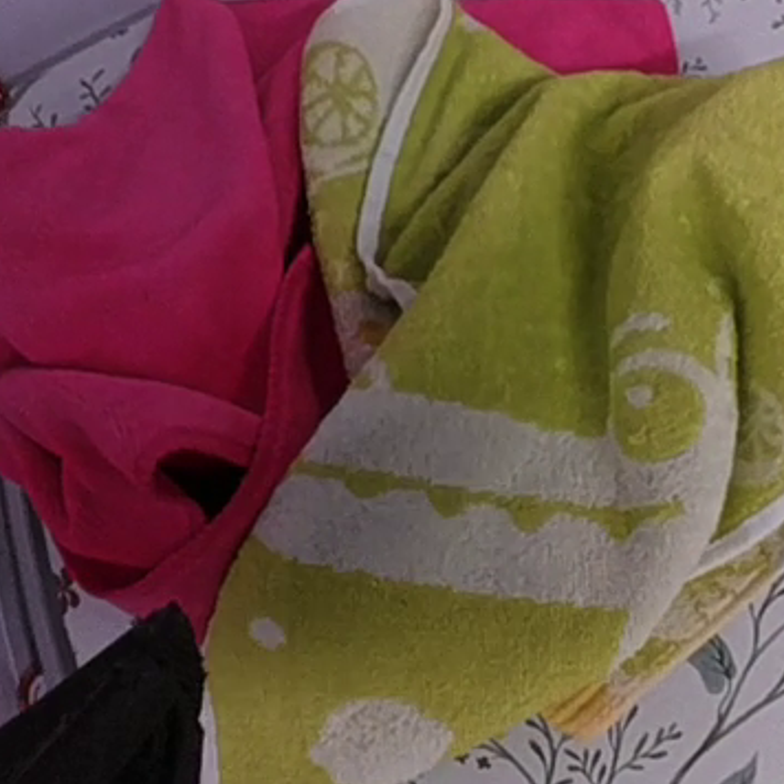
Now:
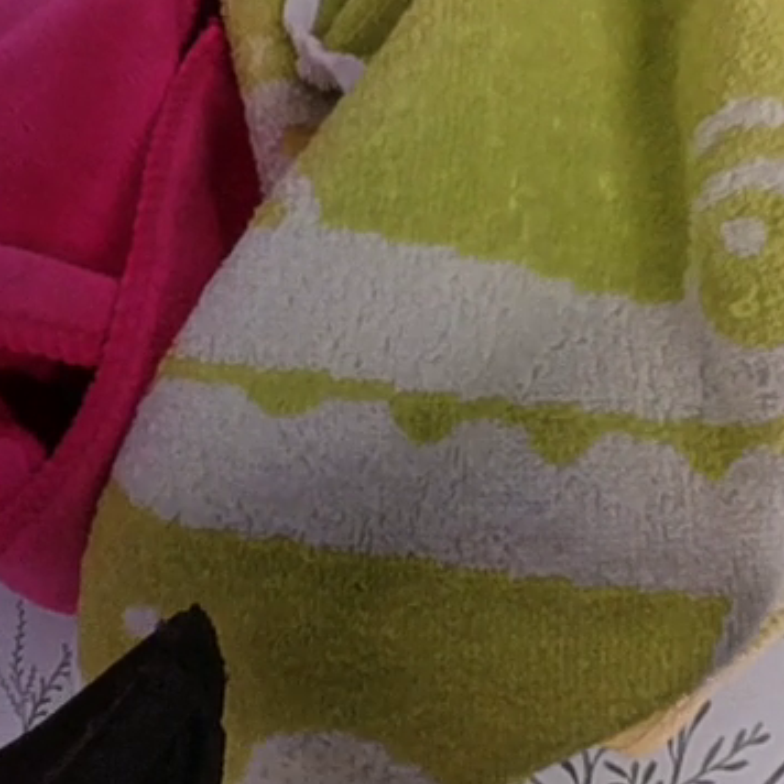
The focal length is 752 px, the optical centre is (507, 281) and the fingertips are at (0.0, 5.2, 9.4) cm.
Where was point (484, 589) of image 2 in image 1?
[481, 605]
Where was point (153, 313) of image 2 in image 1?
[281, 435]
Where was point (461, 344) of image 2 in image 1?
[469, 459]
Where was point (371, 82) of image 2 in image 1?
[418, 306]
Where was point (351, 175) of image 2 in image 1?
[408, 361]
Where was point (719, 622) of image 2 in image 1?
[622, 626]
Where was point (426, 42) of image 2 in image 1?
[451, 283]
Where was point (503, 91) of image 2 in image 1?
[496, 310]
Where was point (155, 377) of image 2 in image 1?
[286, 473]
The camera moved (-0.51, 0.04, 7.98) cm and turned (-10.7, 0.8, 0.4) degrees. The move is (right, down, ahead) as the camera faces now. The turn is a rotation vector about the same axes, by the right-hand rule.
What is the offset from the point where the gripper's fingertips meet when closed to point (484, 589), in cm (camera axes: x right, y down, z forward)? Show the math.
In image 1: (481, 605)
Lens distortion: too large to triangulate
Estimated depth ≈ 10.5 cm
Right of the camera ≈ -0.3 cm
Down from the camera ≈ 4.6 cm
From the fingertips = (right, down, depth) - fingertips = (-0.3, 4.6, 10.5) - (0.0, 5.2, 9.4) = (-0.3, -0.6, 1.1) cm
Between the fingers? maybe
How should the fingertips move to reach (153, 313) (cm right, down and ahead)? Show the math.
In image 1: (281, 435)
Lens distortion: too large to triangulate
Estimated depth ≈ 11.0 cm
Right of the camera ≈ -5.6 cm
Down from the camera ≈ 0.5 cm
From the fingertips = (right, down, depth) - fingertips = (-5.6, 0.5, 11.0) - (0.0, 5.2, 9.4) = (-5.6, -4.7, 1.6) cm
Between the fingers? no
